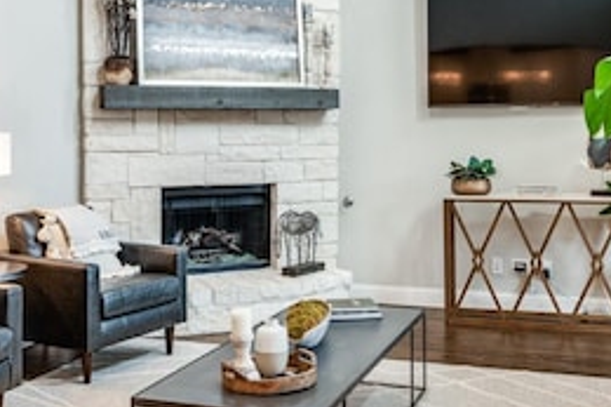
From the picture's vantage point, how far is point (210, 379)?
2953mm

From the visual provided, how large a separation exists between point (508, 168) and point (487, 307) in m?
1.00

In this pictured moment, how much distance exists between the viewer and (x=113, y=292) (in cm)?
441

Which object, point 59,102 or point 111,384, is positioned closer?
point 111,384

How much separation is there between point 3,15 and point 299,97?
2.04 m

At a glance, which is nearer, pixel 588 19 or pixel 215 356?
pixel 215 356

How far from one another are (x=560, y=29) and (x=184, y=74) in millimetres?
2605

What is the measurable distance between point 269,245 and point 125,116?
1.41 meters

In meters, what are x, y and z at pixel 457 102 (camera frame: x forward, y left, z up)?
(6.00, -1.09, 0.73)

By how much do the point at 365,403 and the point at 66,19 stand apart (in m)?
3.19

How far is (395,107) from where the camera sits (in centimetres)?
624

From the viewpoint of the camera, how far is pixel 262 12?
19.4 ft

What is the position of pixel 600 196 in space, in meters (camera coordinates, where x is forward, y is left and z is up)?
(5.46, -1.92, 0.05)

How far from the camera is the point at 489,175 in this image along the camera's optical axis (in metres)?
5.84

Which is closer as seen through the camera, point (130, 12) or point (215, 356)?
point (215, 356)

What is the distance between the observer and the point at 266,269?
6149 millimetres

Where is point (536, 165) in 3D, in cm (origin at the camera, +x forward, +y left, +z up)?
(591, -163, 27)

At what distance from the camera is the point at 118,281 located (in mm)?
4591

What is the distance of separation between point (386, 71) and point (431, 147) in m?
0.66

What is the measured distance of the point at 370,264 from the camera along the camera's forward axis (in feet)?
20.9

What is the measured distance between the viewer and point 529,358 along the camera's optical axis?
15.8ft

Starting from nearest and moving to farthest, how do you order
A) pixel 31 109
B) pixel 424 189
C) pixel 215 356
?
1. pixel 215 356
2. pixel 31 109
3. pixel 424 189

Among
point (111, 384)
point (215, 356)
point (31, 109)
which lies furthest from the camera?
point (31, 109)
